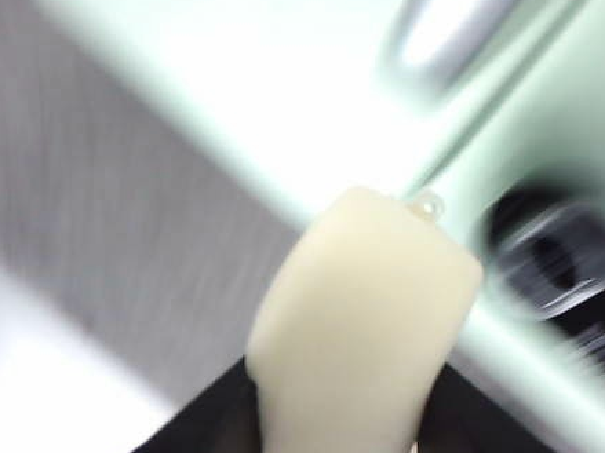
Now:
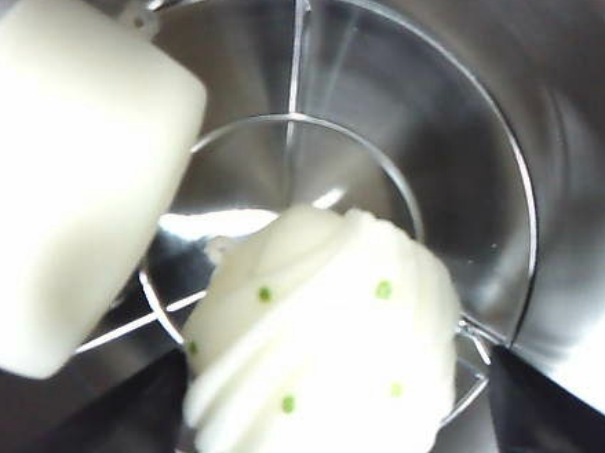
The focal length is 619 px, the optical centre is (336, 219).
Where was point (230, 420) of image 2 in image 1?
out of view
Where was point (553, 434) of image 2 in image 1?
on the gripper
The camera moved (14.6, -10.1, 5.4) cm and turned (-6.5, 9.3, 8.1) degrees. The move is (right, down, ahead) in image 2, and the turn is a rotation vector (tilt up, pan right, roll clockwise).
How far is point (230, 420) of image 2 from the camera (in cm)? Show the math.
Match in image 1: out of view, so can't triangulate
Depth ≈ 10.4 cm
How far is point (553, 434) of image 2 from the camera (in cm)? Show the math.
Match in image 1: it moves with the camera, so can't triangulate
Depth ≈ 9.2 cm
